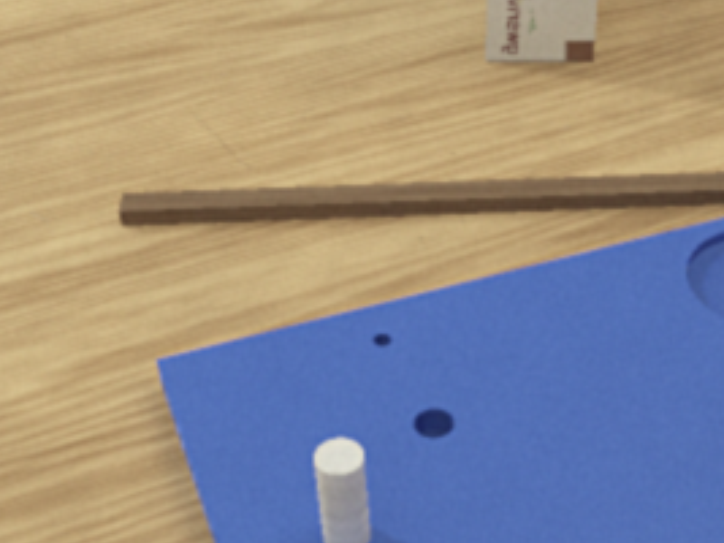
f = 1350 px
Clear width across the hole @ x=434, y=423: 0.01 m
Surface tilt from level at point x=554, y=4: 90 degrees
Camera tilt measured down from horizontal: 38 degrees
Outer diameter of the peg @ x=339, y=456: 0.01 m
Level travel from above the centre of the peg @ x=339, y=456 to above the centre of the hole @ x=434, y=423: 0.04 m
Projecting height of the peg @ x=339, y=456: 0.02 m
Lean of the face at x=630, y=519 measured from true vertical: 90 degrees
